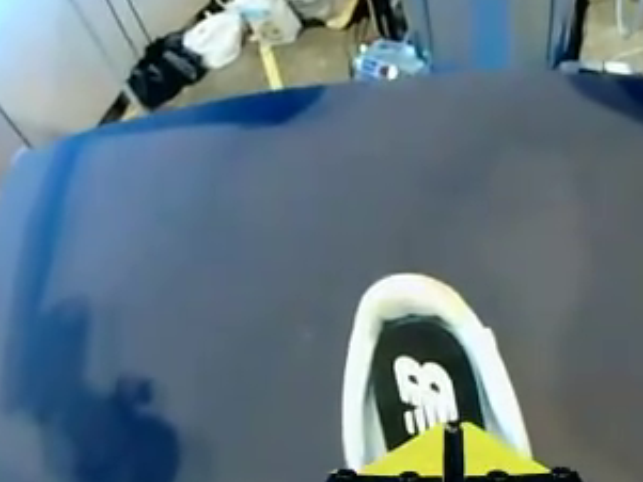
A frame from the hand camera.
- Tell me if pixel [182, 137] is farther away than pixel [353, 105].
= yes
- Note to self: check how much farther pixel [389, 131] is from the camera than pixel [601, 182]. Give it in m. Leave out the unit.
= 0.109
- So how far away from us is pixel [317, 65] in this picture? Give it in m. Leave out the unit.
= 1.925
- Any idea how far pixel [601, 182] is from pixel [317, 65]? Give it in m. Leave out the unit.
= 1.772
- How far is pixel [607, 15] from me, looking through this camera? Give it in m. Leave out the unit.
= 1.595
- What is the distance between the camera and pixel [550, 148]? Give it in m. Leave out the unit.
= 0.371
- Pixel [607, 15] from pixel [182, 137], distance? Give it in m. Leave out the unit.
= 2.006
